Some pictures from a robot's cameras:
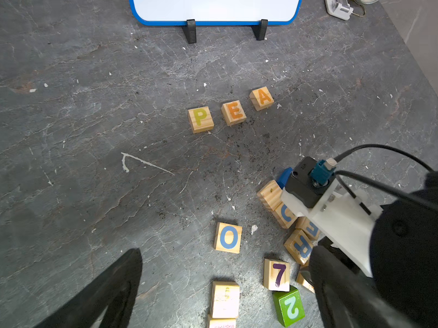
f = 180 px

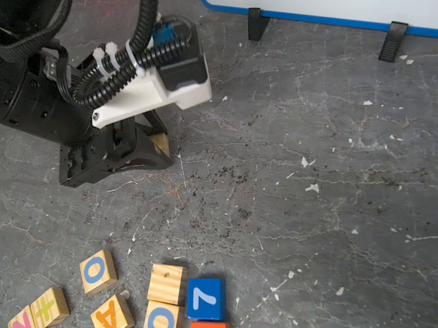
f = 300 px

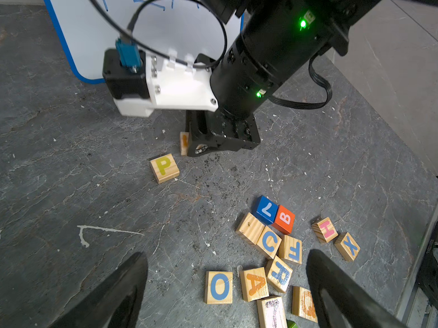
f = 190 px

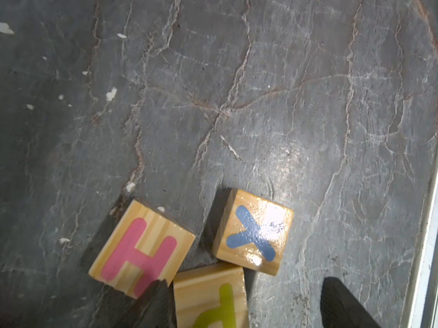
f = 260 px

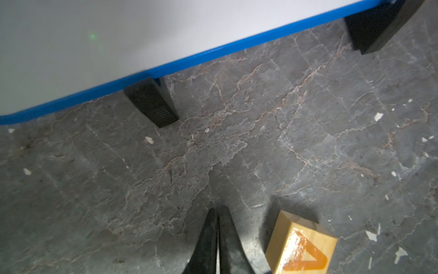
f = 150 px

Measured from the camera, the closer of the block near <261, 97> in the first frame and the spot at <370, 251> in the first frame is the spot at <370, 251> in the first frame.
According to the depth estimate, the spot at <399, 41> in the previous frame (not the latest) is 6 in from the camera.
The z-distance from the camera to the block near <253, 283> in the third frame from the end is 9 in.
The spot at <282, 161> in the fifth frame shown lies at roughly 4 in from the camera.
